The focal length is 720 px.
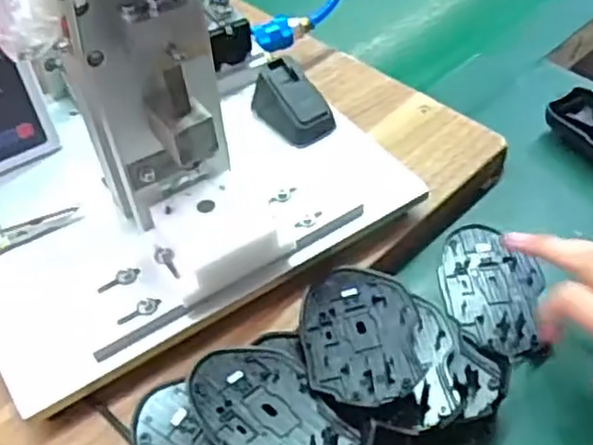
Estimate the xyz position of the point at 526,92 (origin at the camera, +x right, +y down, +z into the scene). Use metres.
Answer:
(0.212, -0.120, 0.660)

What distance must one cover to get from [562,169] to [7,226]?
43.6 centimetres

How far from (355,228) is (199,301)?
0.122m

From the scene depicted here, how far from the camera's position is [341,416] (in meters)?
0.418

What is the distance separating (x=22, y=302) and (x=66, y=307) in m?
0.033

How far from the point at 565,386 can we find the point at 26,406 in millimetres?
337

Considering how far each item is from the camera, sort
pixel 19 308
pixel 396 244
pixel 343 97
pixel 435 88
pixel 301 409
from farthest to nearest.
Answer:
pixel 435 88 → pixel 343 97 → pixel 396 244 → pixel 19 308 → pixel 301 409

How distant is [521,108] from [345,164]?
21.1 centimetres

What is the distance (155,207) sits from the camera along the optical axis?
0.461m

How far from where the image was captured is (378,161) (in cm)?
53.4

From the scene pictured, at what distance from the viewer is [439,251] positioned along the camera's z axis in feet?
1.750

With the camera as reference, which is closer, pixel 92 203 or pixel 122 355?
pixel 122 355

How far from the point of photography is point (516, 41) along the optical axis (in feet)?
2.394

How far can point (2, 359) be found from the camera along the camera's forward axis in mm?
436

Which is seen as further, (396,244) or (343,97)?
(343,97)

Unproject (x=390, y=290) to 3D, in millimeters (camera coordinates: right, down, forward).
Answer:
(62, 45, 475)

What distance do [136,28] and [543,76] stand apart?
0.440m

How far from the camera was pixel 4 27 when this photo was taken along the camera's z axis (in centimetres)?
35.3

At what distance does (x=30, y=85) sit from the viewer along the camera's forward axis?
0.530m

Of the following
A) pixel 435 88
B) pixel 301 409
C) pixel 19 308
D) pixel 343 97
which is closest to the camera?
pixel 301 409

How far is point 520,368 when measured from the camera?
1.557 ft

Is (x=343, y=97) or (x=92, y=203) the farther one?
(x=343, y=97)

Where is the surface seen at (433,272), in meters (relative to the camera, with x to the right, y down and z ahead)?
(0.100, 0.037, 0.520)
